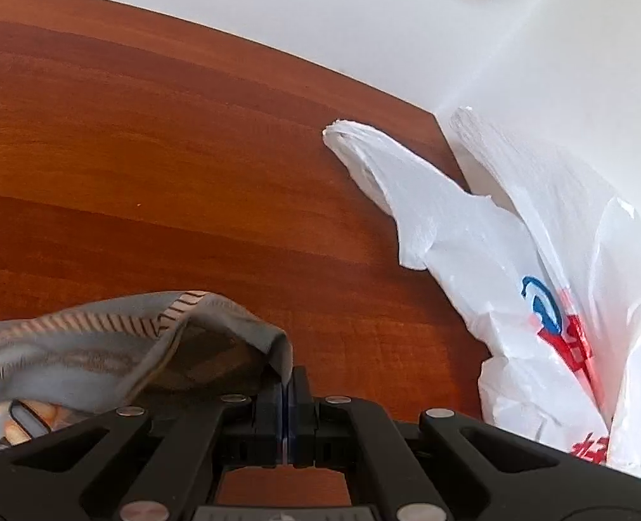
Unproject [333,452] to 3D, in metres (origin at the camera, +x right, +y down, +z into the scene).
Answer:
(0.003, 0.040, 0.094)

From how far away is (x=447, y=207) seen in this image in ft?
1.37

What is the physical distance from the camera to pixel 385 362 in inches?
15.75

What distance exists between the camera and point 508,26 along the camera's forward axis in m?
0.65

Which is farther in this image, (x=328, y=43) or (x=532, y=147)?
(x=328, y=43)

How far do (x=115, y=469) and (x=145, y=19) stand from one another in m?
0.59

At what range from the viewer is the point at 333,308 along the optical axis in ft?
1.32

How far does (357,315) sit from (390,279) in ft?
0.24

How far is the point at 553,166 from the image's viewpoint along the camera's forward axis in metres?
0.48

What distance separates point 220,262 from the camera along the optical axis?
0.37m

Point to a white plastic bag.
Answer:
[519,279]

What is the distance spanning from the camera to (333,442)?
9.4 cm

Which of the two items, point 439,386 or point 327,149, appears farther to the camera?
point 327,149

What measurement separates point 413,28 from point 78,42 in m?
0.47

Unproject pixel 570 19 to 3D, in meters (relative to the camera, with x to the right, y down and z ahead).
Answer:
(0.374, -0.353, 0.560)

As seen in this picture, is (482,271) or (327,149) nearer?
(482,271)

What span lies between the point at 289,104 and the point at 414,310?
0.29m

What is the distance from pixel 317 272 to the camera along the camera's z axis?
418 mm
